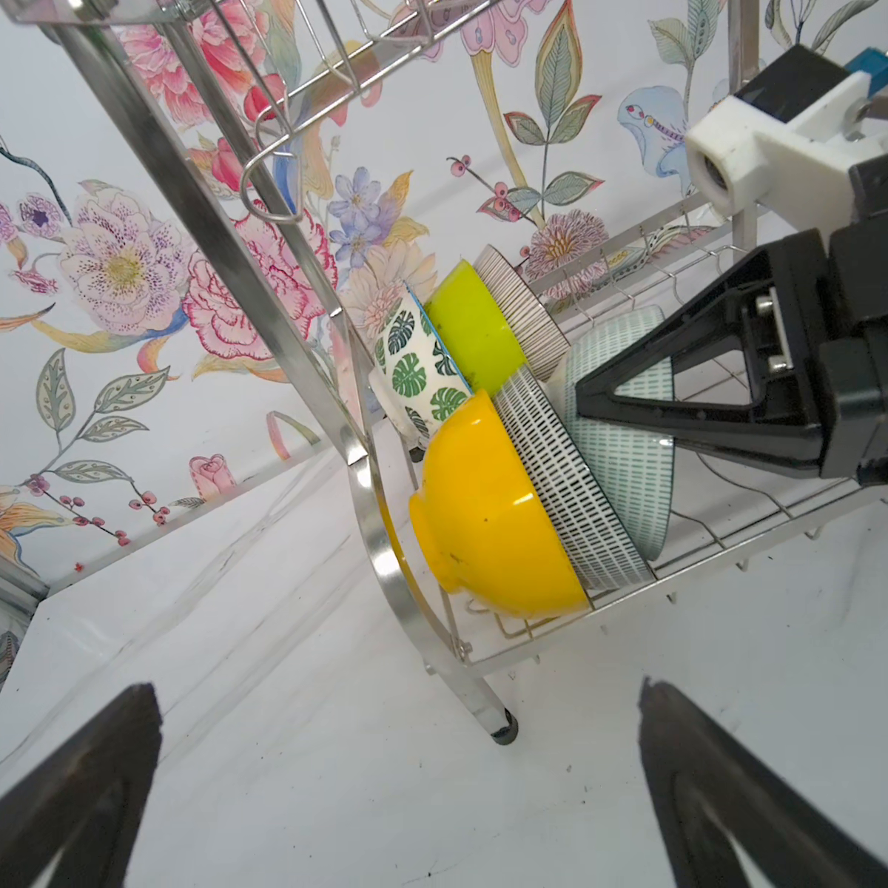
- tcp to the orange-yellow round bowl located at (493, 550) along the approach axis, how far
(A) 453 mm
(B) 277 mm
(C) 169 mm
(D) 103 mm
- (D) 103 mm
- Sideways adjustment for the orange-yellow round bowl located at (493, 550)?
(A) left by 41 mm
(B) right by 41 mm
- (B) right by 41 mm
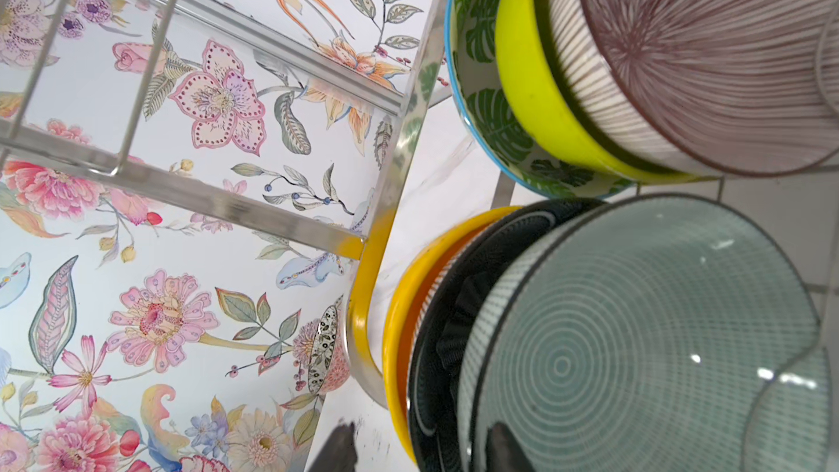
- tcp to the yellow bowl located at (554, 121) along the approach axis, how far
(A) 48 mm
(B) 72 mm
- (B) 72 mm
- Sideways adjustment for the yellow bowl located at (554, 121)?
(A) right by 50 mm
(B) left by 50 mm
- (A) right by 50 mm
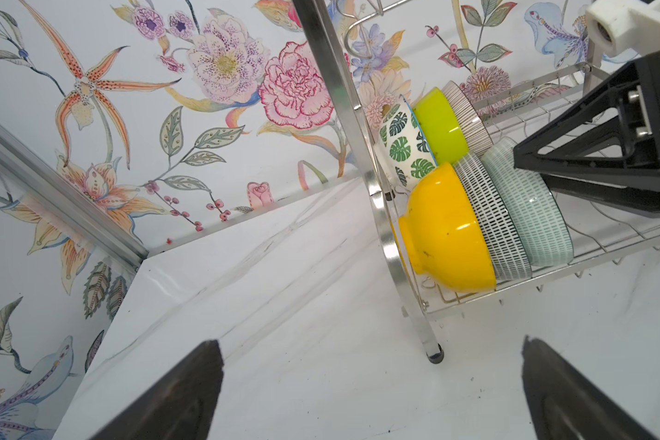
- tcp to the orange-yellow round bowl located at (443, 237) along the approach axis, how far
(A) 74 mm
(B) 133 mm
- (B) 133 mm
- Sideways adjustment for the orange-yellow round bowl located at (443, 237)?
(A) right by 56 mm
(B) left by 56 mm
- (A) right by 56 mm
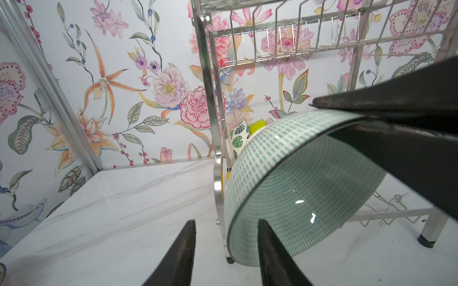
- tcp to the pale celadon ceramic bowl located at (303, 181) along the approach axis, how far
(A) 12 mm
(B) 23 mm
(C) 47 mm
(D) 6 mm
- (C) 47 mm
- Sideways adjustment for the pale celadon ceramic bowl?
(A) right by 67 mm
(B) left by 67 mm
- (A) right by 67 mm
